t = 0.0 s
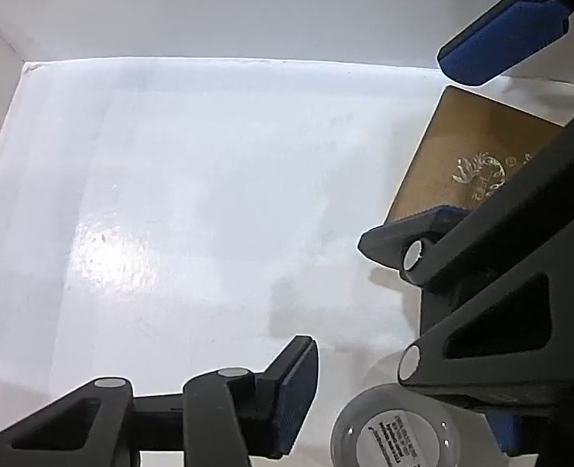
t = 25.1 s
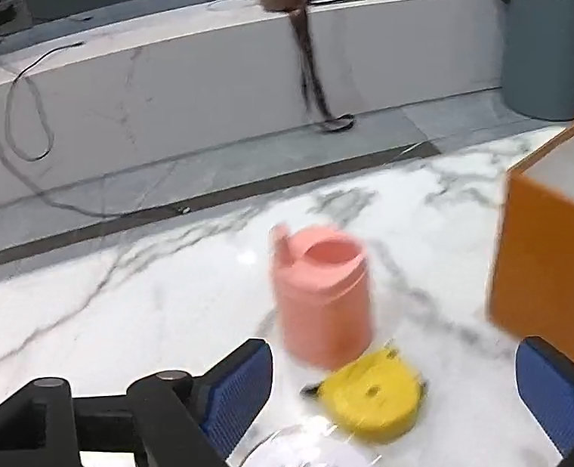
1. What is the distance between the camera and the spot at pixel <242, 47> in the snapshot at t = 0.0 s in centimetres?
22
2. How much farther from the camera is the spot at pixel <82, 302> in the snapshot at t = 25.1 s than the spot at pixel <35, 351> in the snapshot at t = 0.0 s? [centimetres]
20
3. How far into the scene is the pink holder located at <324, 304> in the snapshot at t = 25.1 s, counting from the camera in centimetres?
30
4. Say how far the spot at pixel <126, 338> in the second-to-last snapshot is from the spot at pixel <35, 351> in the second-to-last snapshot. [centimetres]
4
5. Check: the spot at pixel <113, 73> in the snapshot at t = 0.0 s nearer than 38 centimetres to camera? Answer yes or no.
yes
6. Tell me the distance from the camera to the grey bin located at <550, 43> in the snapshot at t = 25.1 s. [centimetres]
121
